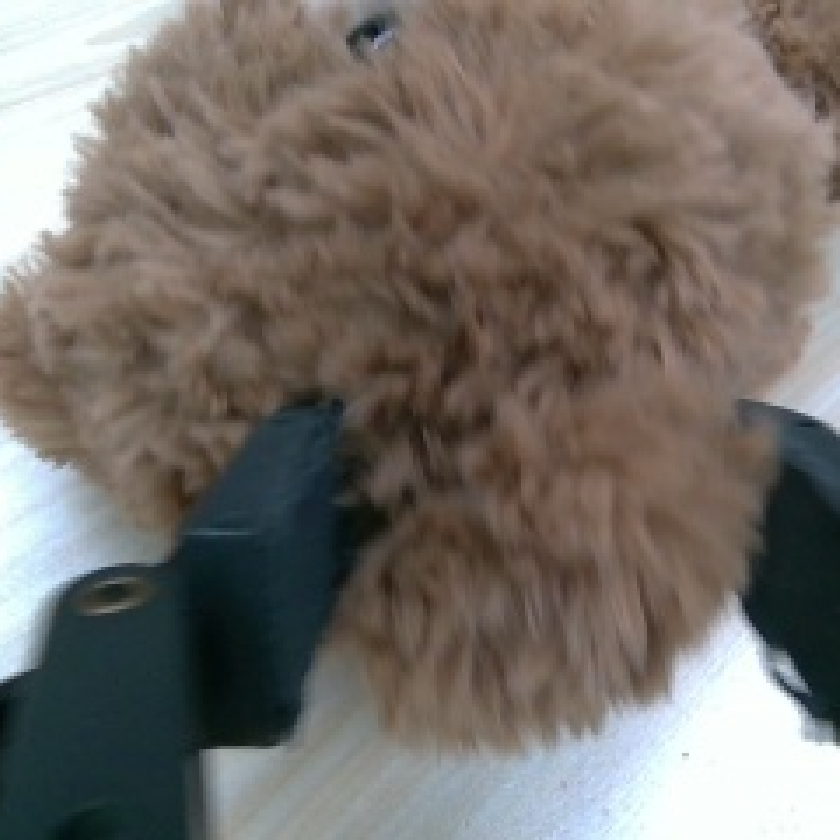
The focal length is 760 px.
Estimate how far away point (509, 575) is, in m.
0.09
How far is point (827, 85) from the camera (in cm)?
13.2
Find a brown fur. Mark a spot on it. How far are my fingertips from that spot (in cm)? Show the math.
Where the fingertips would meet: pixel (533, 470), depth ≈ 11.4 cm
Brown fur: pixel (477, 232), depth ≈ 9.0 cm
Forward = object depth - fingertip depth = 9.0 - 11.4 = -2.4 cm
Right of the fingertips ≈ -0.9 cm
Down from the fingertips ≈ -3.0 cm
Distance = √(forward² + right² + down²) = √((-2.4)² + (-0.9)² + (-3.0)²) = 3.9 cm
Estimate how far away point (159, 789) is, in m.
0.05
